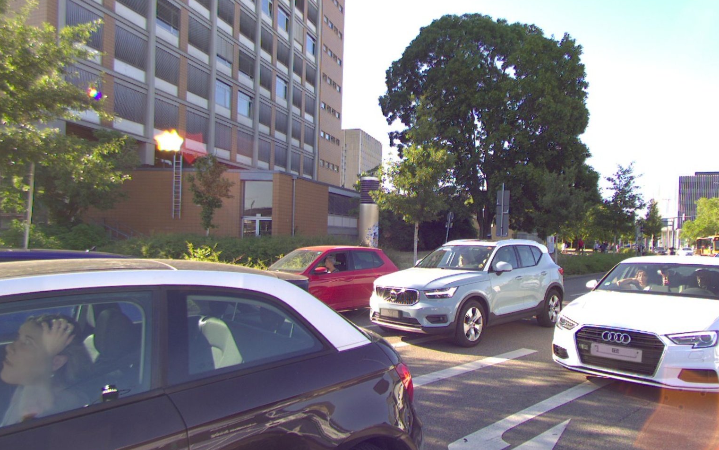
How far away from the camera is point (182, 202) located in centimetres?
2889

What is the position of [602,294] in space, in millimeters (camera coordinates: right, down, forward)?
(2896, 796, 5501)

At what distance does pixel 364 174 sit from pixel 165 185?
492 inches

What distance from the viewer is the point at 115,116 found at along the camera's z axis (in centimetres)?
883

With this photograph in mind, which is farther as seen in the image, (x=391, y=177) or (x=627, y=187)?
(x=627, y=187)

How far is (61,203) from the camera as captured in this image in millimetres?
25190

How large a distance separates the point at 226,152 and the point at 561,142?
27985 millimetres

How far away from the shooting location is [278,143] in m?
51.0

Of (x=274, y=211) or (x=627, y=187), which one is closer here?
(x=274, y=211)

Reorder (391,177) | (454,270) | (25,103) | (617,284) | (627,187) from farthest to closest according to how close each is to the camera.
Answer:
(627,187)
(391,177)
(25,103)
(454,270)
(617,284)

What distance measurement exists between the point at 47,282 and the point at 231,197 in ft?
89.9

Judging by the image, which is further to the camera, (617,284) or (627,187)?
(627,187)

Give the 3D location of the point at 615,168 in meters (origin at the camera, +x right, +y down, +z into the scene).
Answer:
(18.07, -3.81, 32.73)

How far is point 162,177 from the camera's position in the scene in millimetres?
29261

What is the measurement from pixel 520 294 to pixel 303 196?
23.1 meters

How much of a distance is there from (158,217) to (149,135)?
7.53 m

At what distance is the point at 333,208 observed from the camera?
34565 mm

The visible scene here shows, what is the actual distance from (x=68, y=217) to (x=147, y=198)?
4.41m

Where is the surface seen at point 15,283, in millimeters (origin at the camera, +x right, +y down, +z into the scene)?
(-1072, 176, 1485)

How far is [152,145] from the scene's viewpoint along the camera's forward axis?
112ft

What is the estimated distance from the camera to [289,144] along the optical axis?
52.9 meters

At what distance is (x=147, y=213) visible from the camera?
29.5 m

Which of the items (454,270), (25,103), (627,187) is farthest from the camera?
(627,187)
